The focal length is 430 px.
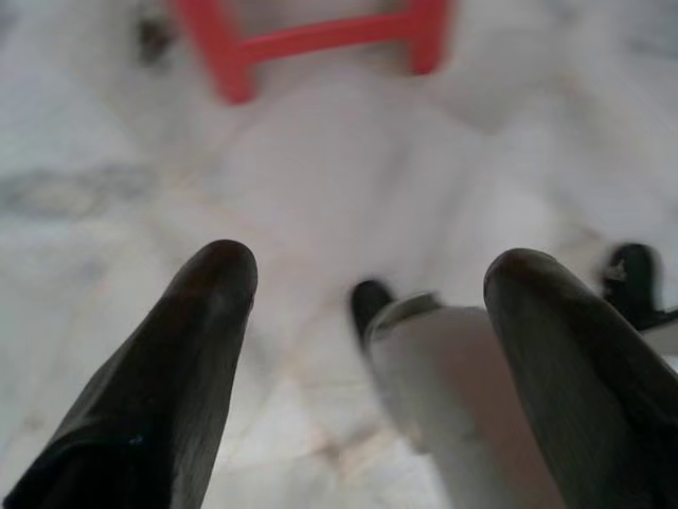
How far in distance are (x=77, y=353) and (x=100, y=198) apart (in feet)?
0.76

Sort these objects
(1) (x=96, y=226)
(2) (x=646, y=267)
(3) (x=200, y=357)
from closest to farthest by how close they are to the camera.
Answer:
1. (3) (x=200, y=357)
2. (2) (x=646, y=267)
3. (1) (x=96, y=226)

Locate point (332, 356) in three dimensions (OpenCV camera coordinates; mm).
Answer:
(-10, 138, 603)

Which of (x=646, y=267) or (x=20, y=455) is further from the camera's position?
(x=20, y=455)

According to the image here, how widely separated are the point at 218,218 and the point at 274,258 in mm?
101

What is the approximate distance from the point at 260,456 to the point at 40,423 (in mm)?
337

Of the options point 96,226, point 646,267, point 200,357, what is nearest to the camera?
point 200,357

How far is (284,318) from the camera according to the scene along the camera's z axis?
606 mm

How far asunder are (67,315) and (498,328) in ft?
2.31

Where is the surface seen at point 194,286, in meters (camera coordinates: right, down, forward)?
(-0.026, 0.005, 0.078)

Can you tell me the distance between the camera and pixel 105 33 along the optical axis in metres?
0.70

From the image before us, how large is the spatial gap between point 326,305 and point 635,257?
424 mm

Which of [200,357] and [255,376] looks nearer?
[200,357]

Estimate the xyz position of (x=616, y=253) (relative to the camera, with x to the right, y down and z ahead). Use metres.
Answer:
(0.390, -0.007, 0.599)

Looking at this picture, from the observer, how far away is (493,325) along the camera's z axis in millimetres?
96

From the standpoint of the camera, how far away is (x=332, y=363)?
1.980 feet

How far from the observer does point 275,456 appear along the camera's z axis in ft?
2.00

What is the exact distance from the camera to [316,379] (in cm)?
60.5

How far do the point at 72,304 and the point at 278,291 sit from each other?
1.025 ft

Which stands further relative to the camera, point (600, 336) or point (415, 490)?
point (415, 490)

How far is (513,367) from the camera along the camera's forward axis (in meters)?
0.09

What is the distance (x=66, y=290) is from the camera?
63.9 cm

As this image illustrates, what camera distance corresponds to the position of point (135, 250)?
63.1 cm
